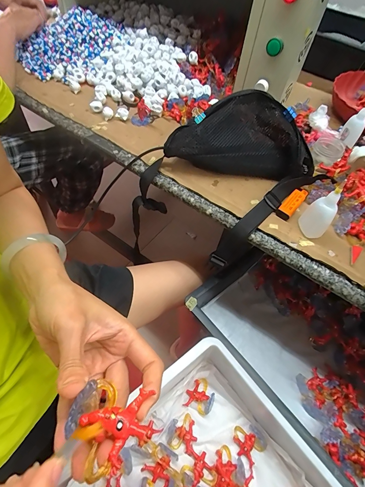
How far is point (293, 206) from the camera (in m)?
0.45
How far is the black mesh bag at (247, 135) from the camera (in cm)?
47.1
